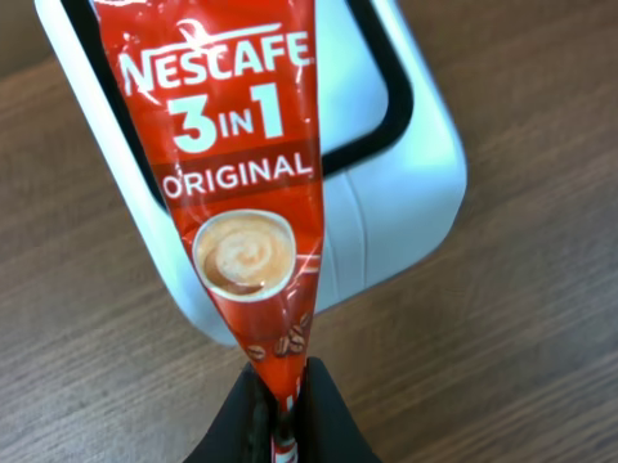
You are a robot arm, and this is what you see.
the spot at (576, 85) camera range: 7.5 in
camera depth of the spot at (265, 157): 2.6 in
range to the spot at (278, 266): 2.8 in
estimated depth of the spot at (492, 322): 6.4 in
